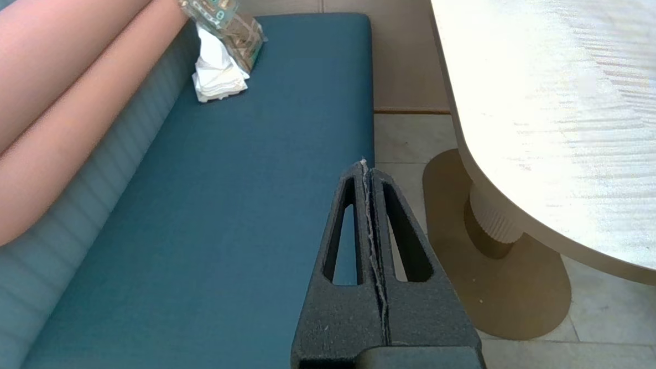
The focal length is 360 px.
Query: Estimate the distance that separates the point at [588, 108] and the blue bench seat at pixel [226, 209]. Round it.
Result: 60cm
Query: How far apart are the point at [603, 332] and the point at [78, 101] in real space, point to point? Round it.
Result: 134cm
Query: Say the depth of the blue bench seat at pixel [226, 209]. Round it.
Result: 72cm
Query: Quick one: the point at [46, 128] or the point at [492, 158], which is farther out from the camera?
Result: the point at [46, 128]
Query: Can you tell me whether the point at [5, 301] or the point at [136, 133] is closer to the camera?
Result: the point at [5, 301]
